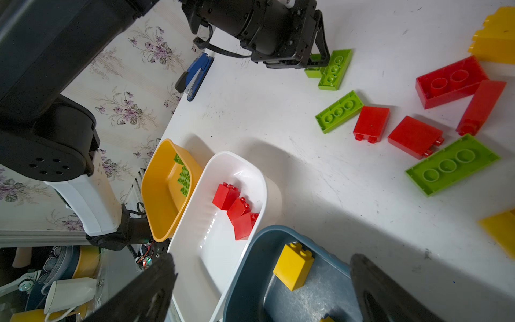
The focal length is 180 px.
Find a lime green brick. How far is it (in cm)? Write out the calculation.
Position in the image: (335, 70)
Opposite edges: (327, 89), (343, 49)
Size in the image = sqrt((343 - 327)^2 + (89 - 49)^2) = 43 px
True size ≈ 7.0 cm
Distance from the camera = focal length * true size / size in the image = 180 * 7.0 / 43 = 29.3 cm
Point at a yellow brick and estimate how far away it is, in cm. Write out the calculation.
Position in the image: (295, 260)
Opposite edges: (278, 259), (308, 272)
Size in the image = sqrt((308 - 278)^2 + (272 - 259)^2) = 33 px
True size ≈ 4.0 cm
Distance from the camera = focal length * true size / size in the image = 180 * 4.0 / 33 = 21.8 cm
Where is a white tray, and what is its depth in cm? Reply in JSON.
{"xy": [204, 248], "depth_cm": 37.9}
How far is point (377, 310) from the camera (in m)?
0.077
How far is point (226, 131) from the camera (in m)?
0.446
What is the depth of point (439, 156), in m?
0.190
